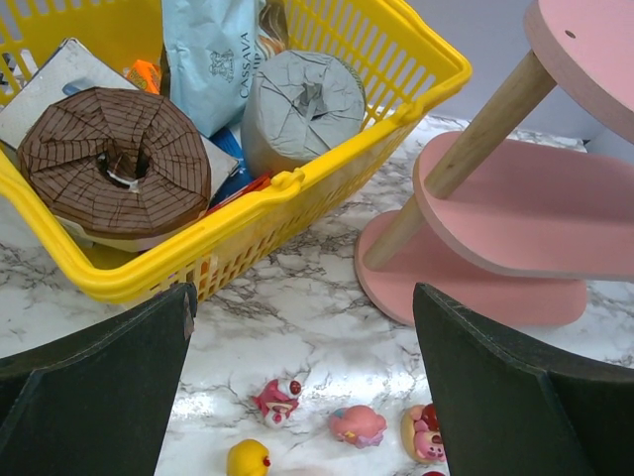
**A vertical line sweeps across the photo from right to left. Which does it reach last, the pink toy @ column 355, row 425 or the wooden post @ column 529, row 83?
Options: the pink toy | the wooden post**
the pink toy

**If this image were projected onto a thin translucent screen, which side of the wooden post @ column 529, row 83 would the pink toy @ column 355, row 425 seem to be on, left or right, to someone standing beside the projector?
Options: left | right**
left

